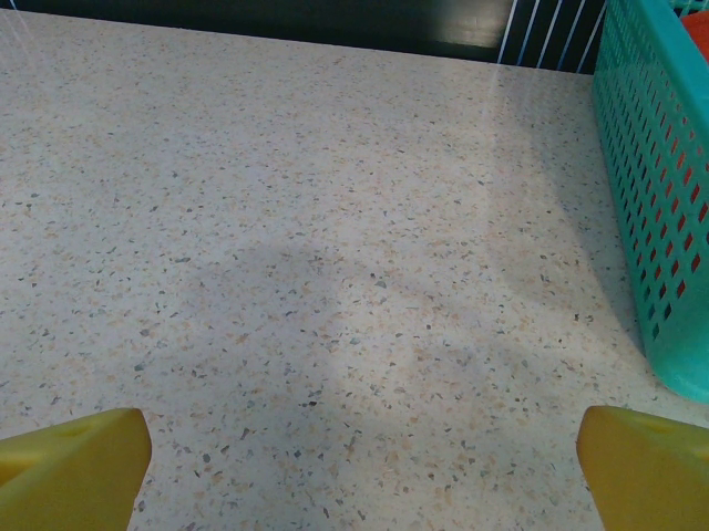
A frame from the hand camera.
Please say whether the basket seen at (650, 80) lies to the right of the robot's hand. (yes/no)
yes
